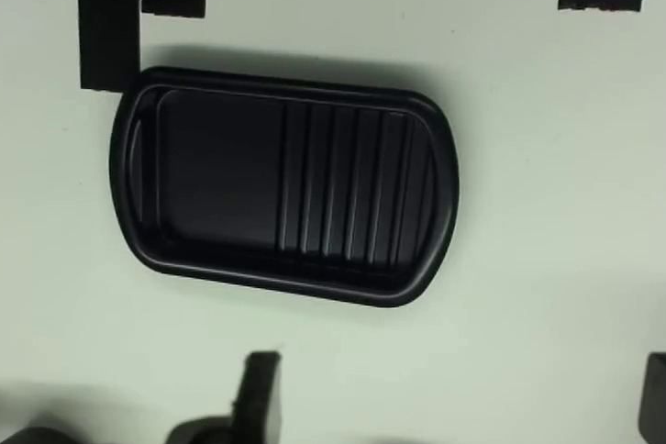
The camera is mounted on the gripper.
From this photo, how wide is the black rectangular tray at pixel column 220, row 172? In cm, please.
About 15.2 cm across.

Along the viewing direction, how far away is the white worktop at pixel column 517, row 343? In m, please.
The depth is 0.502 m.

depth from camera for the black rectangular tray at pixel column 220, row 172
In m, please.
That's 0.506 m.

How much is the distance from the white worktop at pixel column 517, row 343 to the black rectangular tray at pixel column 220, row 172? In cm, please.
Roughly 25.7 cm in a straight line.

